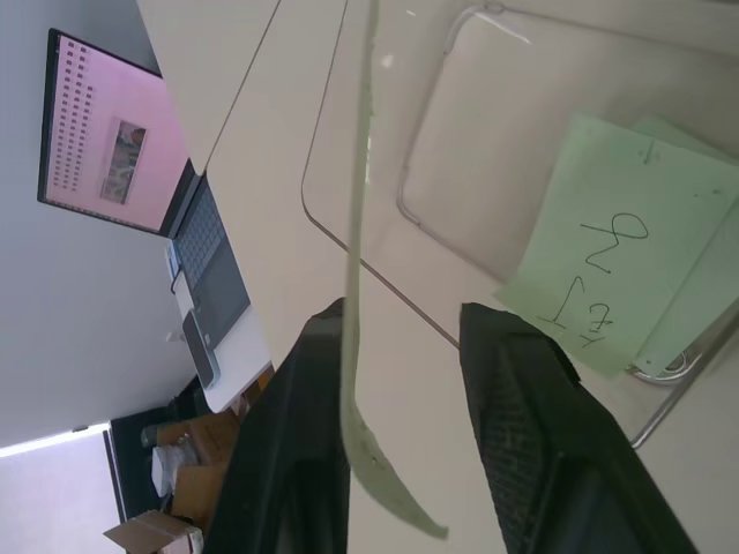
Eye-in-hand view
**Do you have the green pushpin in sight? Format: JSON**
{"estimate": false}

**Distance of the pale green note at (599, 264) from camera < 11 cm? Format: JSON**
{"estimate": false}

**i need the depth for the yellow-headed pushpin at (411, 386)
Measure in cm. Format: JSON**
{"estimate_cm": null}

